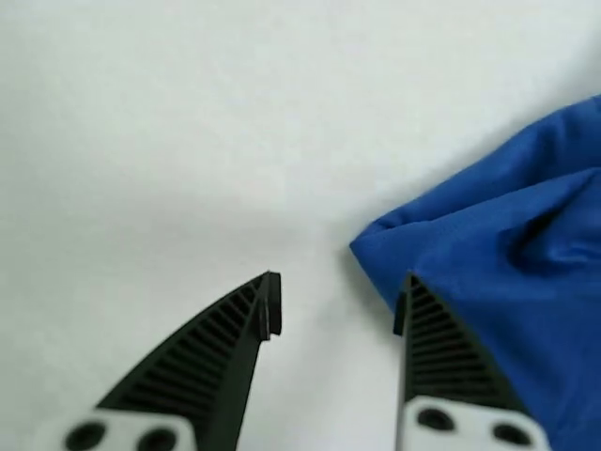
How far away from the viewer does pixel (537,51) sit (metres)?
0.147
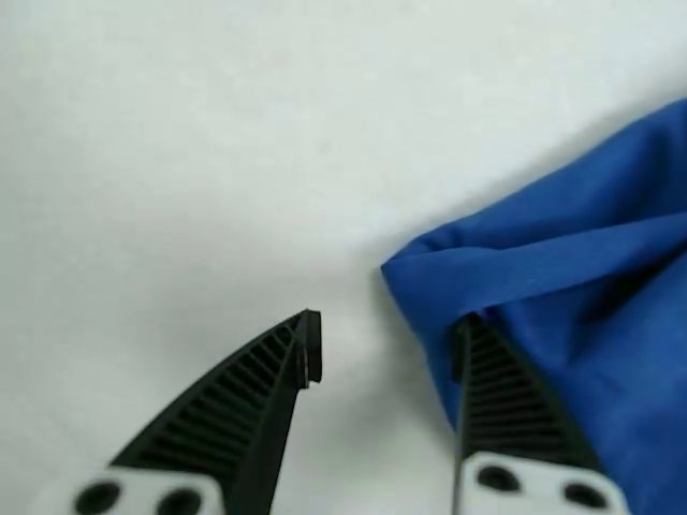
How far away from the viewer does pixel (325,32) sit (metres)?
0.125
